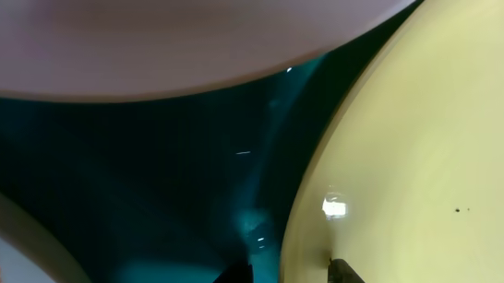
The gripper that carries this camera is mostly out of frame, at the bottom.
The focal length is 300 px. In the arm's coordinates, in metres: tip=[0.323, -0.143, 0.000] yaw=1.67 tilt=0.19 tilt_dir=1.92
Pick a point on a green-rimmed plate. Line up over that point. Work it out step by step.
Green-rimmed plate: pixel (455, 184)
Spot straight below the gripper: (286, 265)
Offset right in the image ≈ 0.059 m
Offset up in the image ≈ 0.023 m
Image right, in the arm's axes = (cos(yaw), sin(yaw)) = (cos(1.67), sin(1.67)) = (-0.099, 0.995)
Image up, in the arm's axes = (-sin(yaw), cos(yaw)) = (-0.995, -0.099)
Move = offset right × image right + offset up × image up = 0.059 × (-0.099, 0.995) + 0.023 × (-0.995, -0.099) = (-0.029, 0.056) m
New position = tip + move = (0.323, -0.143) + (-0.029, 0.056) = (0.294, -0.087) m
Distance to move = √((-0.029)² + 0.056²) = 0.063 m
Lined up before the move (within 0.02 m)? 0.063 ≥ 0.02, so no
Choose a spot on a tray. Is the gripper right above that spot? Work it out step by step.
Tray: pixel (132, 184)
Spot straight below the gripper: (286, 265)
Offset right in the image ≈ -0.042 m
Offset up in the image ≈ 0.032 m
Image right, in the arm's axes = (cos(yaw), sin(yaw)) = (cos(1.67), sin(1.67)) = (-0.099, 0.995)
Image up, in the arm's axes = (-sin(yaw), cos(yaw)) = (-0.995, -0.099)
Move = offset right × image right + offset up × image up = -0.042 × (-0.099, 0.995) + 0.032 × (-0.995, -0.099) = (-0.028, -0.045) m
New position = tip + move = (0.323, -0.143) + (-0.028, -0.045) = (0.295, -0.188) m
Distance to move = √((-0.028)² + (-0.045)²) = 0.053 m
Lined up (within 0.02 m)? 0.053 ≥ 0.02, so no
